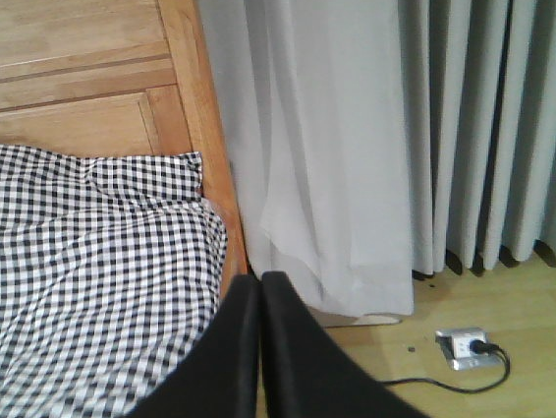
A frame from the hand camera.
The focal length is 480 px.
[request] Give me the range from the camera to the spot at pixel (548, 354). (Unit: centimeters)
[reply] 123.3
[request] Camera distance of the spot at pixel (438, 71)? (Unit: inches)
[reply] 45.6
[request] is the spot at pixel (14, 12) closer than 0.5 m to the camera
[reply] no
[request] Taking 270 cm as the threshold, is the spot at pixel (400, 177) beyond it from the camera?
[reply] no
